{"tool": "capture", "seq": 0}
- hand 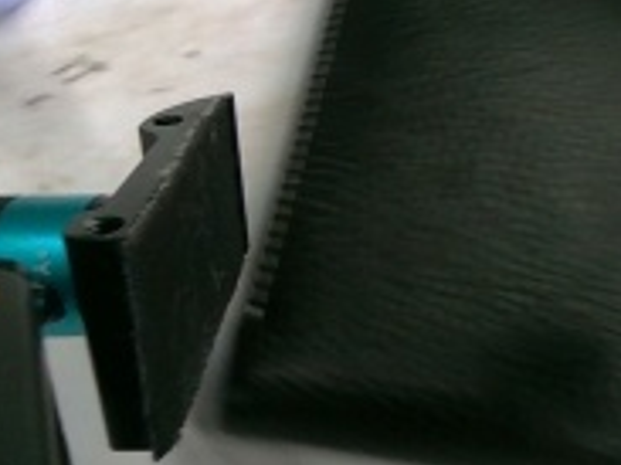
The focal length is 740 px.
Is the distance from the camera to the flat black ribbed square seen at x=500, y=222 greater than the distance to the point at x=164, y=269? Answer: yes
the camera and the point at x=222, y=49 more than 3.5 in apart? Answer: yes
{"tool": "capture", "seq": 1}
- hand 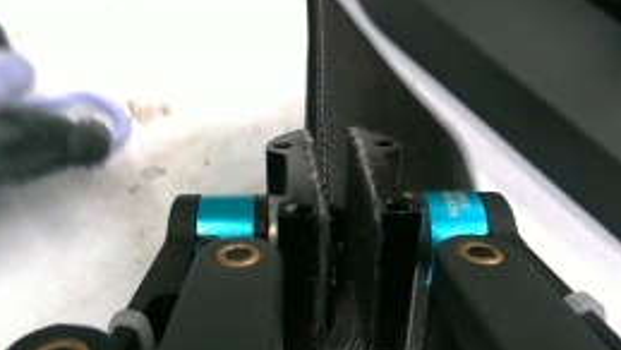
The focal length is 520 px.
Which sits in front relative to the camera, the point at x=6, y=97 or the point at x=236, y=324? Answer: The closer one is the point at x=236, y=324.
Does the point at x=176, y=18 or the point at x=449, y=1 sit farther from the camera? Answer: I think the point at x=449, y=1.
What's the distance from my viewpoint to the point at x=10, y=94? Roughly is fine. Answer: Somewhere near 6 in.
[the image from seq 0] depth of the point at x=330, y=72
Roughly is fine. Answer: I'd estimate 5 in.
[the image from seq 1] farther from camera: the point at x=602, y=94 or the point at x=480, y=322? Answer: Farther: the point at x=602, y=94
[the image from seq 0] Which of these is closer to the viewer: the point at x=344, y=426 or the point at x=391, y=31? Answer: The point at x=344, y=426, by the look of it.
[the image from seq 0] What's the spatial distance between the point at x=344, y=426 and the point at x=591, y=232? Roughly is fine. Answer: I get 2 in.
